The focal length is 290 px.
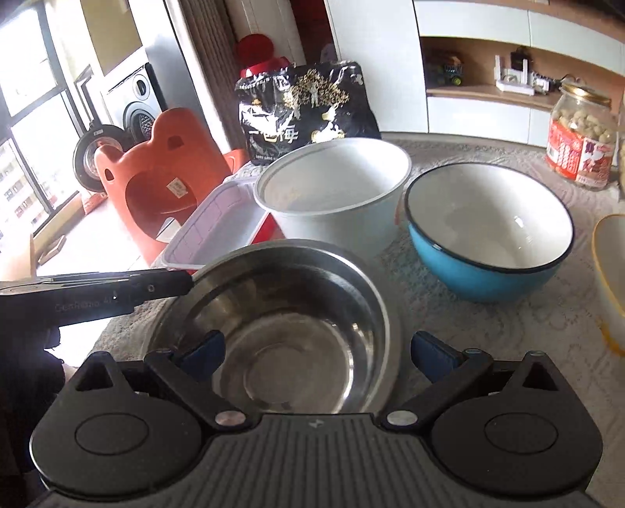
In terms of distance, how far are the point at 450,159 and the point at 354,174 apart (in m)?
0.187

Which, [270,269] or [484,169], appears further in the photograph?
[484,169]

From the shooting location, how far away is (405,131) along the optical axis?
146.6 centimetres

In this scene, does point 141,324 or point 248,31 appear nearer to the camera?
point 141,324

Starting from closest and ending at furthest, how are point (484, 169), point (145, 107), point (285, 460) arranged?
point (285, 460), point (484, 169), point (145, 107)

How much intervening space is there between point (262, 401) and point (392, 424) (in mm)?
124

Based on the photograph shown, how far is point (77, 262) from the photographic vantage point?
1.435 meters

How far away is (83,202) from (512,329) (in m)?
2.921

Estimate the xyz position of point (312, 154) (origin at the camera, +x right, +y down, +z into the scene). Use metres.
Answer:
(-0.005, -0.122, 0.312)

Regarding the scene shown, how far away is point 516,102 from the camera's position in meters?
1.062

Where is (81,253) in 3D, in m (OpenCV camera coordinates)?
(-1.606, -0.069, 1.506)

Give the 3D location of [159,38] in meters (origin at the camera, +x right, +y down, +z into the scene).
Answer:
(-0.845, -1.206, 1.037)

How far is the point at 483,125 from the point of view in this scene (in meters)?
1.244

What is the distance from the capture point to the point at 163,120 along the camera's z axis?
48.2 centimetres

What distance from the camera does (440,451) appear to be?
0.143 feet

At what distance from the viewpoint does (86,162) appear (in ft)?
4.992

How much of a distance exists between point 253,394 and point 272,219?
0.194 m

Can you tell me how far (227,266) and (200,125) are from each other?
0.497 meters

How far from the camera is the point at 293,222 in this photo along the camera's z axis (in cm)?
23.2

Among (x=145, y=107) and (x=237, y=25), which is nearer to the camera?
(x=237, y=25)

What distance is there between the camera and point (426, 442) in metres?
0.049

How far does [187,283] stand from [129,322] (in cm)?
18.2

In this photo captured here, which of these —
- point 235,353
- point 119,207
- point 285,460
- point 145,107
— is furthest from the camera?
point 145,107
